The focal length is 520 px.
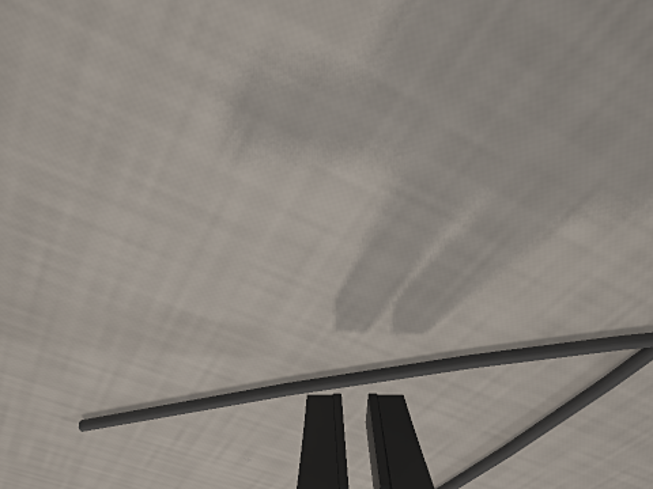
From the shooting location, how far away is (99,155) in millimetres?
91

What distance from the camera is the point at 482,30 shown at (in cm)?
7.9

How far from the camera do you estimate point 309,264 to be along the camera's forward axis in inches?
4.18

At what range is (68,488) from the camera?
0.530 ft

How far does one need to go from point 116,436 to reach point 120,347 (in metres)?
0.039

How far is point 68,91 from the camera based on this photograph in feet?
0.274

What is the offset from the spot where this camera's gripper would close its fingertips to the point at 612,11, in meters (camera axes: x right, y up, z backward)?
(0.036, 0.069, 0.033)

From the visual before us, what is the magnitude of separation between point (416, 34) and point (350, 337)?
67 millimetres

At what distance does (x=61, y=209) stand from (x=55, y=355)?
0.045 metres

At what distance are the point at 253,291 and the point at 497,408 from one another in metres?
0.072

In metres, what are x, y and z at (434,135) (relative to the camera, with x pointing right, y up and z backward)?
(0.018, 0.019, -0.089)

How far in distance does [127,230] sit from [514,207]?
2.93 inches

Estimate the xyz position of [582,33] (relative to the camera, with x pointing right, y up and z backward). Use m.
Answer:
(0.038, 0.032, -0.080)

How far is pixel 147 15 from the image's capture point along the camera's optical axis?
0.077m

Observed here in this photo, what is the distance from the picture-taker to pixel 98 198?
0.096m

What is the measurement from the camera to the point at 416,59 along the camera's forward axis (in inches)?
3.21

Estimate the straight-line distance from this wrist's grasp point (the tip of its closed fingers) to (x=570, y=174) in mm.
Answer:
62

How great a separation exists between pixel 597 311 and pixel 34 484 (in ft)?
0.556

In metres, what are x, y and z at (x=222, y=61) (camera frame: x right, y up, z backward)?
(-0.016, 0.029, -0.081)

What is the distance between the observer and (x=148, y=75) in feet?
0.269
